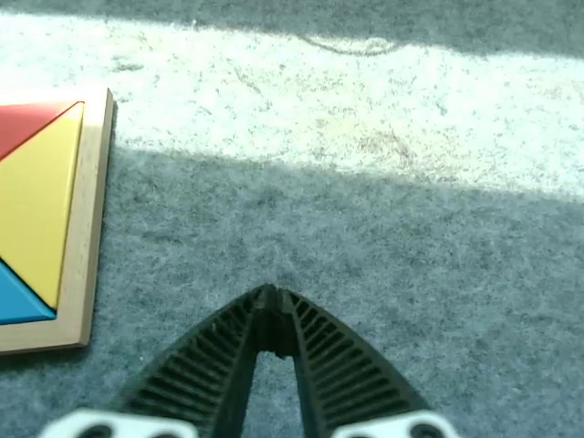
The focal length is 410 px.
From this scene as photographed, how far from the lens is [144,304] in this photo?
0.532 feet

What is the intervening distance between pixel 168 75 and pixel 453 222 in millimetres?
157

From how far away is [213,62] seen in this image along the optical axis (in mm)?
216

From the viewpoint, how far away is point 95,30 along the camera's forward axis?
0.222m

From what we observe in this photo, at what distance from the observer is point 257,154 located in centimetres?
19.3

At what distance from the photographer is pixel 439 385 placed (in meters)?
0.155

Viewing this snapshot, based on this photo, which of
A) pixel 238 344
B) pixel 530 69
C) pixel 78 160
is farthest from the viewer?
pixel 530 69

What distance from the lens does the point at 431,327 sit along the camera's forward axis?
16.3cm

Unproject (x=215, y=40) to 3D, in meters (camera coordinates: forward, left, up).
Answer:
(0.223, 0.047, 0.097)

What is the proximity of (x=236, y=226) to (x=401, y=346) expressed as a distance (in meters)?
0.083

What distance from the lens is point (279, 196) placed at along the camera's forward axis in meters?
0.184

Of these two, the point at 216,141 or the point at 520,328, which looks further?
the point at 216,141

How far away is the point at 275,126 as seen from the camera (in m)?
0.200

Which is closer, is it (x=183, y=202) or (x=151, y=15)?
(x=183, y=202)

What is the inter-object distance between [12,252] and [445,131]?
196mm

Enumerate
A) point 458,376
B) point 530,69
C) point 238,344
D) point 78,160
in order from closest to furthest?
1. point 238,344
2. point 458,376
3. point 78,160
4. point 530,69

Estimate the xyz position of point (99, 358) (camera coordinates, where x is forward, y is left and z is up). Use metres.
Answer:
(0.153, 0.075, -0.051)

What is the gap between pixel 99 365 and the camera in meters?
0.152

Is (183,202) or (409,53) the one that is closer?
(183,202)

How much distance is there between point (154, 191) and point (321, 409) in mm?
132

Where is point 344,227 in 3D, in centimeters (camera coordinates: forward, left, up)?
(17.9, -1.8, -0.4)

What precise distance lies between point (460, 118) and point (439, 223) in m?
0.062

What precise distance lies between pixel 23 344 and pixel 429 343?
0.149 m
